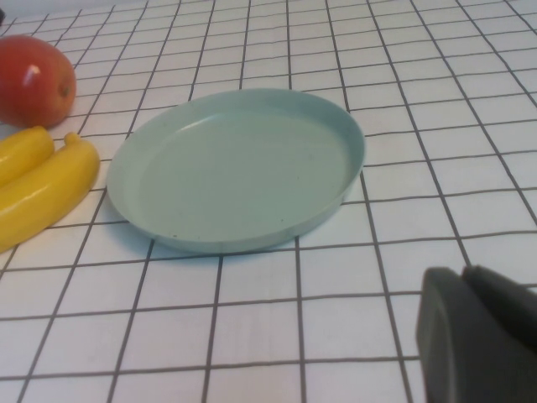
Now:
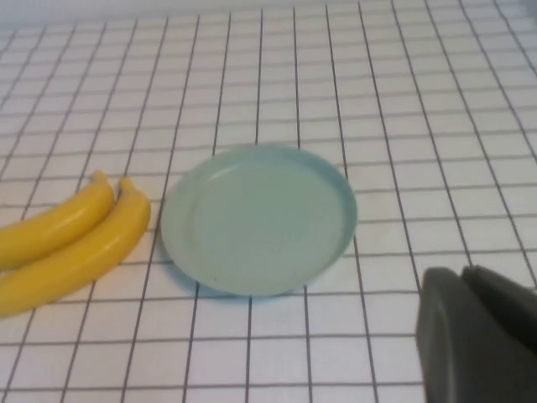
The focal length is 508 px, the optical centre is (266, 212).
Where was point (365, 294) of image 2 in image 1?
[380, 244]
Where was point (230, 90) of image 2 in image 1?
[211, 53]
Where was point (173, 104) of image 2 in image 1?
[144, 69]
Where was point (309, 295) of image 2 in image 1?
[302, 249]
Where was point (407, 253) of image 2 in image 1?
[436, 195]
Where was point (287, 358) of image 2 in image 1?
[269, 327]
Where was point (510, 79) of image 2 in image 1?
out of view
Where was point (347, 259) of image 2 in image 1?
[354, 206]
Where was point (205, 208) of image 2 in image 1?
[170, 162]
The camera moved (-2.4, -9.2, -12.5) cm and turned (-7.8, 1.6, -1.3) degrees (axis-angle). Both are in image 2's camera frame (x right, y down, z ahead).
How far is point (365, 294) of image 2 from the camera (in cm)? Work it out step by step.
Match in image 1: (380, 244)
Lens distortion: small
Corrected for the turn = (380, 244) rotated by (7.8, -1.6, 1.3) degrees = (365, 177)
Disparity in y = 177 - 294 = -117 px
Pixels from centre = 177 - 212 = -35 px
Depth = (focal length * move down - pixels from centre * move ahead) / disparity = (508 * (-9.2) - (-35) * (-12.5)) / (-117) = (-4673.6 - 437.5) / (-117) = -5111.1 / (-117) = 43.7 cm
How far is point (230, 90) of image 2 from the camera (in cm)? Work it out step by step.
Match in image 1: (211, 53)
Lens distortion: small
Corrected for the turn = (211, 53) rotated by (7.8, -1.6, 1.3) degrees = (198, -29)
Disparity in y = -29 - 90 = -119 px
Pixels from centre = -29 - 212 = -241 px
Depth = (focal length * move down - pixels from centre * move ahead) / disparity = (508 * (-9.2) - (-241) * (-12.5)) / (-119) = (-4673.6 - 3012.5) / (-119) = -7686.1 / (-119) = 64.6 cm
